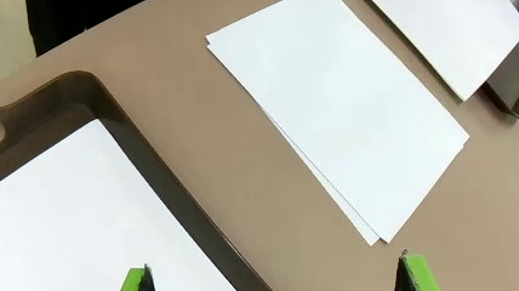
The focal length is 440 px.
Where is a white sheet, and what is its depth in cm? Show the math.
Location: (365, 121)
Endpoints: (262, 9), (428, 191)
Span in pixels = √((428 − 262)² + (191 − 9)²) = 246 px
True span ≈ 30.1 cm
Distance from the camera = focal length × true span / span in pixels = 440 × 30.1 / 246 = 53.8 cm
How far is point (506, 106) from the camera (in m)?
0.56
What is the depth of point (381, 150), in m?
0.50
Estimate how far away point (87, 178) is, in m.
0.39
